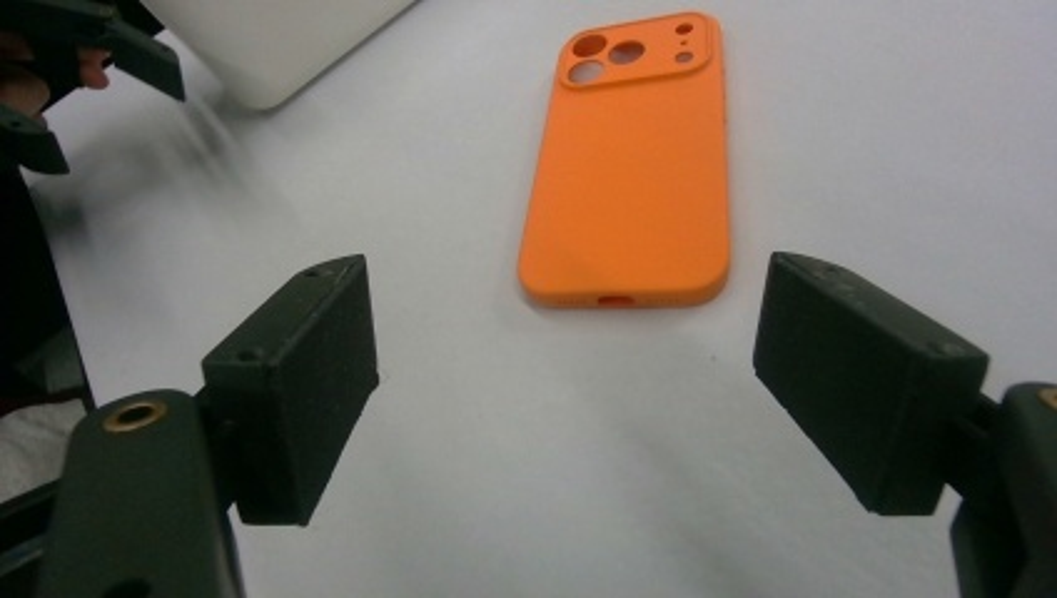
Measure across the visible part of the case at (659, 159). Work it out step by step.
Actual size ≈ 7.3 cm
Edges: (539, 159), (726, 159)
Size in the image = 726 - 539 = 187 px
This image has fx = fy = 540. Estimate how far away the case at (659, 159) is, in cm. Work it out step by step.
Depth = focal length × actual size / size in the image = 540 × 7.3 / 187 = 21.1 cm
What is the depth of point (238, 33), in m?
0.29
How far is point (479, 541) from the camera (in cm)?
16.2
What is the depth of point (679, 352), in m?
0.18
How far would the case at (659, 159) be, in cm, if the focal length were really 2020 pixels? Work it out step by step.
Depth = focal length × actual size / size in the image = 2020 × 7.3 / 187 = 78.9 cm
